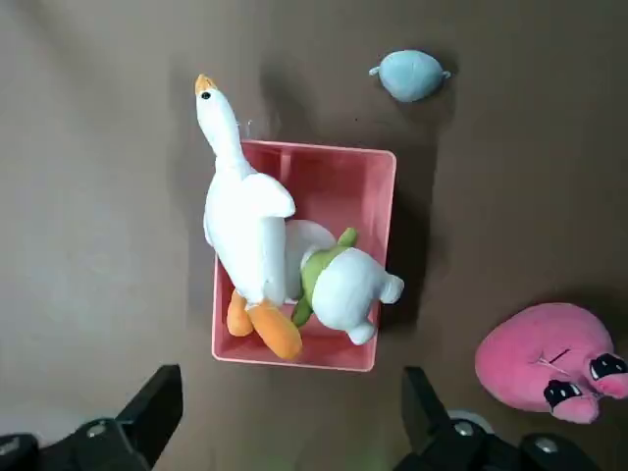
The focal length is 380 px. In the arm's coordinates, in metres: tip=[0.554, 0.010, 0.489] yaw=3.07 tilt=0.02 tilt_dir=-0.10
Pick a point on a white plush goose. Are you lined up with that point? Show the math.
White plush goose: pixel (247, 205)
Going straight down, the gripper lands at: (315, 243)
Offset right in the picture ≈ -0.078 m
Offset up in the picture ≈ 0.058 m
Picture right, in the arm's axes = (cos(yaw), sin(yaw)) = (cos(3.07), sin(3.07)) = (-0.997, 0.072)
Picture up, in the arm's axes = (-sin(yaw), cos(yaw)) = (-0.072, -0.997)
Move = offset right × picture right + offset up × picture up = -0.078 × (-0.997, 0.072) + 0.058 × (-0.072, -0.997) = (0.074, -0.063) m
Target = tip + move = (0.554, 0.010) + (0.074, -0.063) = (0.628, -0.053) m
Length of the move = √(0.074² + (-0.063)²) = 0.097 m
Lined up (within 0.02 m)? 0.097 ≥ 0.02, so no
